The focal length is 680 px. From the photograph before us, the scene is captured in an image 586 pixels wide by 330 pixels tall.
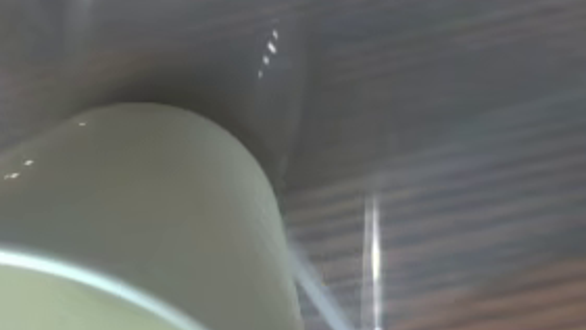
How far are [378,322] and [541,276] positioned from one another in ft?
0.152

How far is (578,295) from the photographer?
18.3 centimetres

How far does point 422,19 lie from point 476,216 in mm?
54

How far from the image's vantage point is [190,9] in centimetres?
14.4

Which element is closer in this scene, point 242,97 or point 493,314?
point 242,97

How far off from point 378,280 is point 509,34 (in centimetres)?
7.4

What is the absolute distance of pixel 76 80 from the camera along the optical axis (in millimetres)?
153

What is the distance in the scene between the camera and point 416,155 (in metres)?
0.162

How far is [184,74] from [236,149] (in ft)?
0.067

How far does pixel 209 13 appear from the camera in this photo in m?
0.145

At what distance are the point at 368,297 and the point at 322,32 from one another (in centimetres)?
7.6

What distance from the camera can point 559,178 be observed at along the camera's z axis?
0.164 meters

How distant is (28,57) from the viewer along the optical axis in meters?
0.151

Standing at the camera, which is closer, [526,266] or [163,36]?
[163,36]

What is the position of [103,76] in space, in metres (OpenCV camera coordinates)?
(-0.042, -0.020, 0.153)

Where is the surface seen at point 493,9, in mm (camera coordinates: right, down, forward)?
(43, -33, 143)

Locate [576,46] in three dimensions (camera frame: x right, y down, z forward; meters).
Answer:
(0.063, -0.026, 0.147)

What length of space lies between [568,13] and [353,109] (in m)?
0.051

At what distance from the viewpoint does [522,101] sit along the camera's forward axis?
154mm

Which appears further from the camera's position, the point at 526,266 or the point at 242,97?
the point at 526,266

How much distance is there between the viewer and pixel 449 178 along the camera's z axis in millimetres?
165
